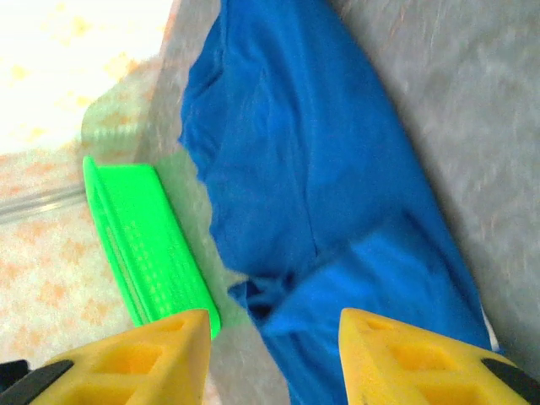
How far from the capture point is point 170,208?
534 millimetres

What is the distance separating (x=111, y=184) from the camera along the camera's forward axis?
1.601 feet

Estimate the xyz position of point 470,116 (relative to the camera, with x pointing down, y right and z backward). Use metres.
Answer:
(-0.037, 0.088, -0.146)

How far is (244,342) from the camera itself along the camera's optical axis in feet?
1.530

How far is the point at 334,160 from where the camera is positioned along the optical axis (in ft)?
0.654

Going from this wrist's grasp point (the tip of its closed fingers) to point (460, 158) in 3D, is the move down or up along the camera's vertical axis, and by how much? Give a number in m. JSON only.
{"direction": "up", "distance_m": 0.055}

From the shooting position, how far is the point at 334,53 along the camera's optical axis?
176 millimetres

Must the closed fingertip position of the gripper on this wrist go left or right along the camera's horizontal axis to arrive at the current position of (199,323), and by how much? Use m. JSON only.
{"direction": "left", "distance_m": 0.019}

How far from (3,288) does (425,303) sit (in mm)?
785

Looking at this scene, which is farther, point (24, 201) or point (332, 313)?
point (24, 201)

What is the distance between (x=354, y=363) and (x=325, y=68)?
6.04 inches

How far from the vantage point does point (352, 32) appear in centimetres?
18.1

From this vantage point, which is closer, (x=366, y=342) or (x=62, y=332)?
(x=366, y=342)

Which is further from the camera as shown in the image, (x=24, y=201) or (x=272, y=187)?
(x=24, y=201)

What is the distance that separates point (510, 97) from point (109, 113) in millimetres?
529

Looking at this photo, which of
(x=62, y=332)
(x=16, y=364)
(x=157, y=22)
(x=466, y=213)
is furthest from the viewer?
(x=62, y=332)

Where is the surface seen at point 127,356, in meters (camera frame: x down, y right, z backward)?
(0.034, -0.032, -0.071)

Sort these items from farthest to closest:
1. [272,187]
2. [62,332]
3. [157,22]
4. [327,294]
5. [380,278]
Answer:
[62,332]
[157,22]
[272,187]
[327,294]
[380,278]

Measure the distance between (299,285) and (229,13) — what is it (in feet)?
0.642

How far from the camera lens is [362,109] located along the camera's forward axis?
0.575 feet

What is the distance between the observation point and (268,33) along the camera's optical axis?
21.1cm

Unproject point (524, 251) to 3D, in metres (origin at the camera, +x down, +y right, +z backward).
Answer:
(0.023, 0.111, -0.145)

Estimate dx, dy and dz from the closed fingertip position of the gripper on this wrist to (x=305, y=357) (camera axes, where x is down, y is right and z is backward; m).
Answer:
(0.113, 0.030, -0.215)

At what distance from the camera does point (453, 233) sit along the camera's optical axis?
0.169 m

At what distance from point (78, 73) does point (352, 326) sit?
1.490ft

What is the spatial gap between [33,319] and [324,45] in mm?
769

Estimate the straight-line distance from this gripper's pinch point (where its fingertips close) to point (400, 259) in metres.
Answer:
0.108
